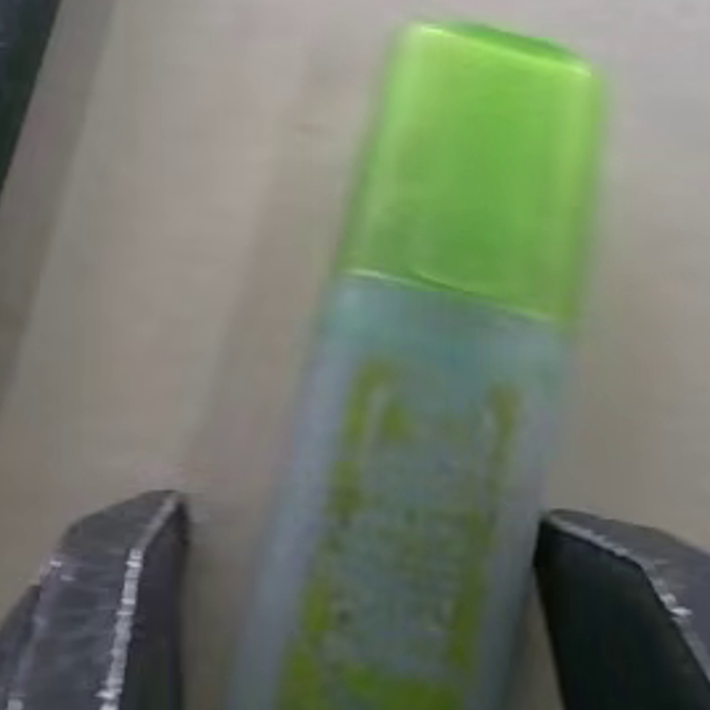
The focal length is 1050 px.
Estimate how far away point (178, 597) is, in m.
0.092
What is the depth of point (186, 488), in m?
0.099
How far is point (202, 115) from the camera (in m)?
0.114
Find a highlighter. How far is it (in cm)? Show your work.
Position in the image: (414, 552)
Edges: (277, 506), (529, 570)
Size in the image = sqrt((529 - 277)^2 + (570 - 506)^2) = 260 px
Physical size ≈ 2.2 cm
Depth = focal length * physical size / size in the image = 1050 * 2.2 / 260 = 8.9 cm
